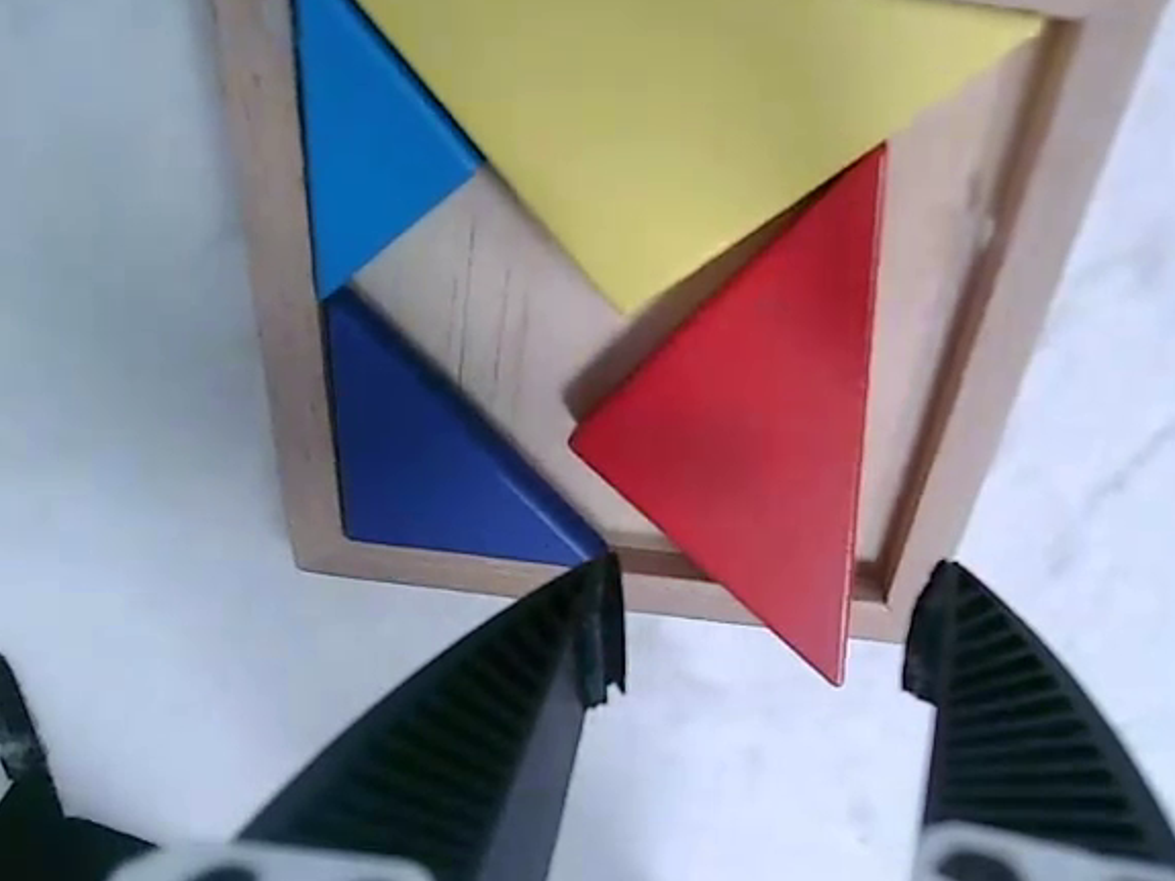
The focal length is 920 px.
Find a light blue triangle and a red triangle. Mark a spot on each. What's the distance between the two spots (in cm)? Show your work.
Light blue triangle: pixel (372, 135), depth ~ 13.6 cm
Red triangle: pixel (755, 432), depth ~ 15.5 cm
Gap across the image ~ 7.2 cm
Depth gap = 15.5 - 13.6 = 1.9 cm
Total distance = sqrt(gap across the image**2 + depth gap**2) = sqrt(7.2**2 + 1.9**2) = 7.4 cm
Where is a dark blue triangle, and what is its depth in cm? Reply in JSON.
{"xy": [424, 462], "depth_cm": 16.7}
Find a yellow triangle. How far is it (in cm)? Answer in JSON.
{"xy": [669, 115], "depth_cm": 12.7}
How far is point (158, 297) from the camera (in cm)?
15.6
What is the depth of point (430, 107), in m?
0.133
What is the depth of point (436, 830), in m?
0.084
